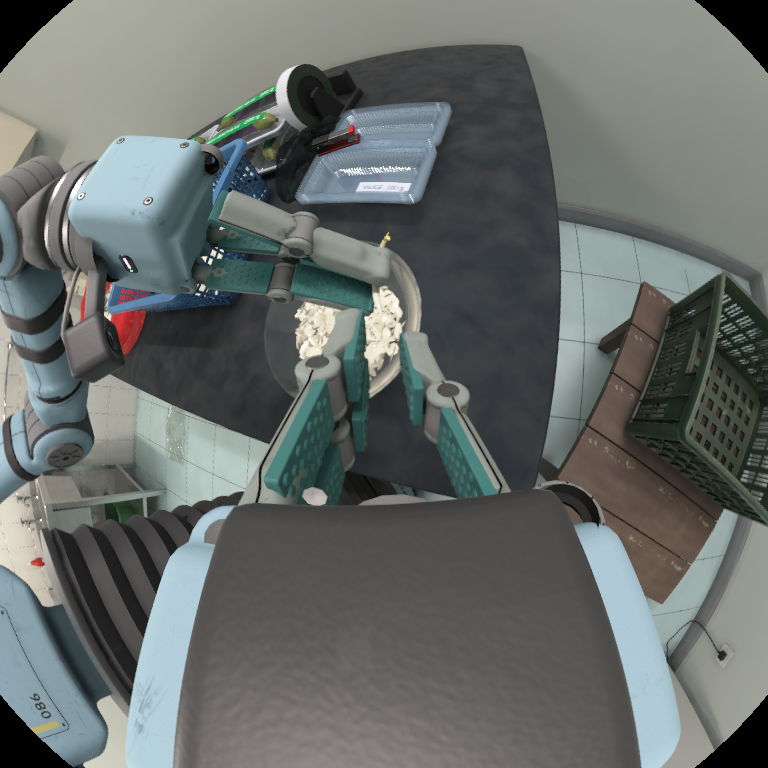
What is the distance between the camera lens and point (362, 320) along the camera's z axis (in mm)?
126

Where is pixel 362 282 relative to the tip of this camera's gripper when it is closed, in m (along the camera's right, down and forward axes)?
(-0.012, -0.050, 0.030)

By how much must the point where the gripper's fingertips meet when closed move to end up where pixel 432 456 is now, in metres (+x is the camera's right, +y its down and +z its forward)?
(0.049, 0.081, 0.159)

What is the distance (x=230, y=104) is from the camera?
0.57 meters

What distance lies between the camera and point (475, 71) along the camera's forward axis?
0.32m

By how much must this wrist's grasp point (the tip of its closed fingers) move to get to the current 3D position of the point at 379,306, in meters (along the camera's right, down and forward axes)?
(-0.003, -0.033, 0.019)

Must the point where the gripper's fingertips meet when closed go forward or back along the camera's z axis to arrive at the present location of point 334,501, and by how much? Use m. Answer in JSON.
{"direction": "back", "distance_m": 0.040}

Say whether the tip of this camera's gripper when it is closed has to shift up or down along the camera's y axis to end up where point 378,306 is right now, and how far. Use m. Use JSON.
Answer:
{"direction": "up", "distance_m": 0.033}

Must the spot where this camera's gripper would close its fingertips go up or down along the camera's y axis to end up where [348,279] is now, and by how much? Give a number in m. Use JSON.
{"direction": "up", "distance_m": 0.051}

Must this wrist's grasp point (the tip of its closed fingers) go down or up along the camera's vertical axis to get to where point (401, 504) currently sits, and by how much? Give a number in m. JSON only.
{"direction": "down", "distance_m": 0.018}

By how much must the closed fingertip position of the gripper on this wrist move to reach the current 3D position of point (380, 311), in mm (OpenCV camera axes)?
(-2, -30, 17)

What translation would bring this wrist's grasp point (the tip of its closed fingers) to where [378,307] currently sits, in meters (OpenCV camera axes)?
(-0.003, -0.032, 0.019)

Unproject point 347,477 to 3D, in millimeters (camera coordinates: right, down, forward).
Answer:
(-98, 252, 771)

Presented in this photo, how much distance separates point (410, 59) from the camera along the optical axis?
0.37 meters

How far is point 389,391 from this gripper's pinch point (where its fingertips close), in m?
0.18

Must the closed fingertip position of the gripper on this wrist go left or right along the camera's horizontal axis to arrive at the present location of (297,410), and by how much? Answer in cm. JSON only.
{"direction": "left", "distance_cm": 2.2}

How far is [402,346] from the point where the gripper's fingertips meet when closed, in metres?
0.01
